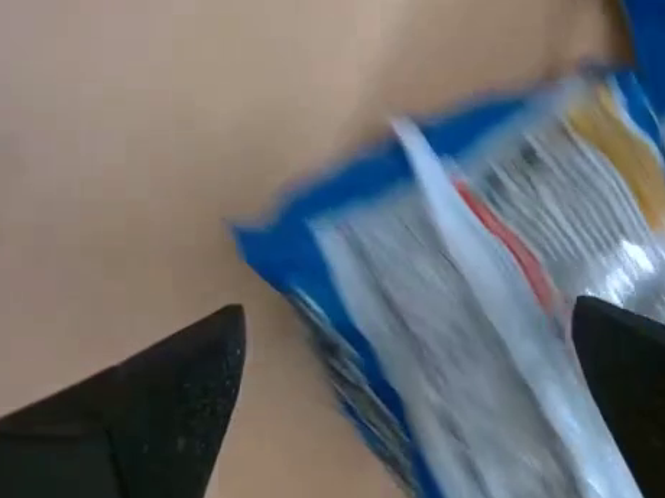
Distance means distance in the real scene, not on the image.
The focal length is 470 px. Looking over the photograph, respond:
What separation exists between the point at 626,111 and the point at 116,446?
0.146 metres

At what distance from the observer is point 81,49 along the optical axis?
12.0cm

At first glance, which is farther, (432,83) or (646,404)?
(432,83)

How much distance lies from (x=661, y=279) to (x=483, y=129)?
66mm

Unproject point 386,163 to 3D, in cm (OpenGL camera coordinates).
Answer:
(1.5, 2.3, -12.6)

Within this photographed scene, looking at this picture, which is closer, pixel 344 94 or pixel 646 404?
pixel 646 404

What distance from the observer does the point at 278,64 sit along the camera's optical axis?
0.430ft

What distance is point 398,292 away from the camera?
122 mm

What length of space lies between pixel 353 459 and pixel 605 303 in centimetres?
9.4

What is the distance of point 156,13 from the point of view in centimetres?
12.2

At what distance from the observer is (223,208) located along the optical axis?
0.132 metres

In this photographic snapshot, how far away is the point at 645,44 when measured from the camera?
0.435ft

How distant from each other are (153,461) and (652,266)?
0.132m

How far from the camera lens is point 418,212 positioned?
0.395 ft

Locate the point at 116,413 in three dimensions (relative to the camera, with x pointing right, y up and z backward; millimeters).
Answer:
(-29, -22, -65)

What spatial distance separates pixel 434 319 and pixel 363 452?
0.193ft

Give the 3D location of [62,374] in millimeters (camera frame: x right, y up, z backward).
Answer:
(-72, -34, -128)

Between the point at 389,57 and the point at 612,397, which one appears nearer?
the point at 612,397

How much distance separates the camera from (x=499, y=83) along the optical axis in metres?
0.147

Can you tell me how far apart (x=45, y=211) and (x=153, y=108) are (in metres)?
0.038

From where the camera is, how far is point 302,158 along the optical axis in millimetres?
136
